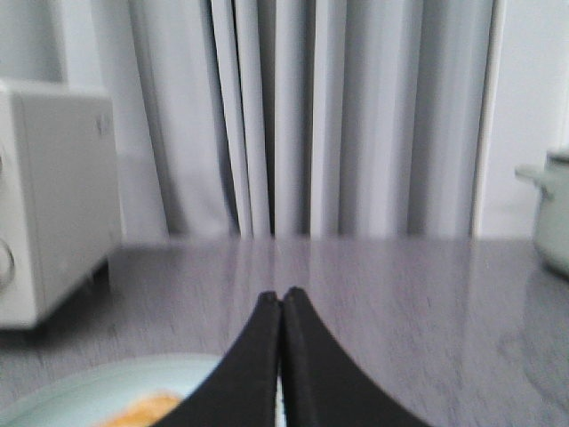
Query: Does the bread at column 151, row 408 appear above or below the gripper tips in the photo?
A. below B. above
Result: A
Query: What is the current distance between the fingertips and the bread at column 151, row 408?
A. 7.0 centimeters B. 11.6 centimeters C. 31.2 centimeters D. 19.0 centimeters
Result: D
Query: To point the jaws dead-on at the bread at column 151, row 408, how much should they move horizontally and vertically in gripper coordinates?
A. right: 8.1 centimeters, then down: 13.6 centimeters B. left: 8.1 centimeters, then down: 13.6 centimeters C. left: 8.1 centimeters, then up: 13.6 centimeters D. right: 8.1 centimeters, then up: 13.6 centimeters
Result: B
